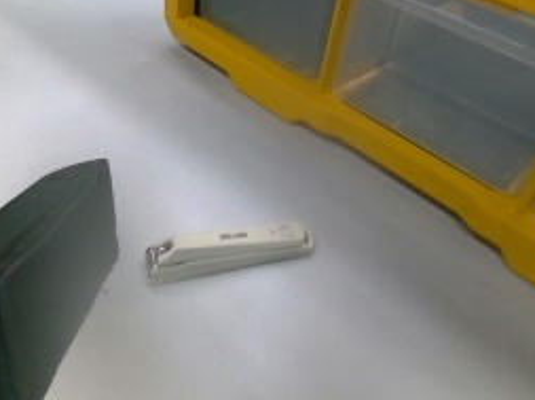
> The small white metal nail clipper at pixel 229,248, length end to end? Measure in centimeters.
6.9
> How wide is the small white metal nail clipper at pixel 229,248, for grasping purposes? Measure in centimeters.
1.7
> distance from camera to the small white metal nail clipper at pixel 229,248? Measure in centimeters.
18.4
